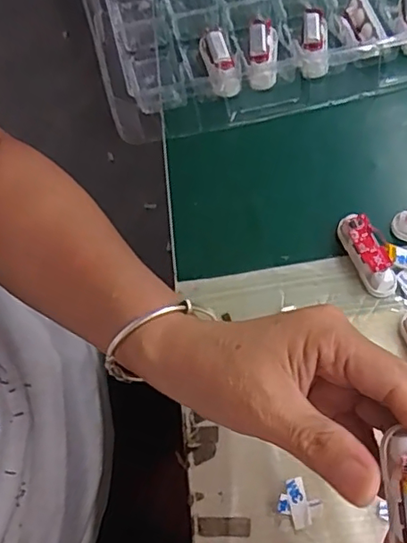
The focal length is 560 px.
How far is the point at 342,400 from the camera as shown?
25.1 cm

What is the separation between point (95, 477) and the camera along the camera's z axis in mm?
439

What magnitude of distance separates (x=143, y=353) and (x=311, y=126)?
0.818 ft

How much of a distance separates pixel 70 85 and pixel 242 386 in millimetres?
1659

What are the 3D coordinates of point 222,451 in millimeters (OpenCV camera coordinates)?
(13, 106, 328)

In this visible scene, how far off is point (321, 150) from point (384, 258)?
0.118 metres

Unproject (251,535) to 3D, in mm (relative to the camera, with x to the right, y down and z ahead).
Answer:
(28, 147, 303)

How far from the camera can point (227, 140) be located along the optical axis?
17.37 inches

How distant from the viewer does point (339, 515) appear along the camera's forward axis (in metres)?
0.300

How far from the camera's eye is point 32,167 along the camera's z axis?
374 millimetres

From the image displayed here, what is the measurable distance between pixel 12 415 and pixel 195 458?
133 millimetres

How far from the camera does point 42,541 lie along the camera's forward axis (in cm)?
37.7

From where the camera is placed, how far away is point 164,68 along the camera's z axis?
496 mm

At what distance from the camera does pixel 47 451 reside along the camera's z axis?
0.405m

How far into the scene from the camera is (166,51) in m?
0.485

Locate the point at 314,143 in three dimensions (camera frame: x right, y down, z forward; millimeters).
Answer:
(89, -98, 434)

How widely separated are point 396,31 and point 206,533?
393 mm

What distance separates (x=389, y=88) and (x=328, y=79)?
4.9cm
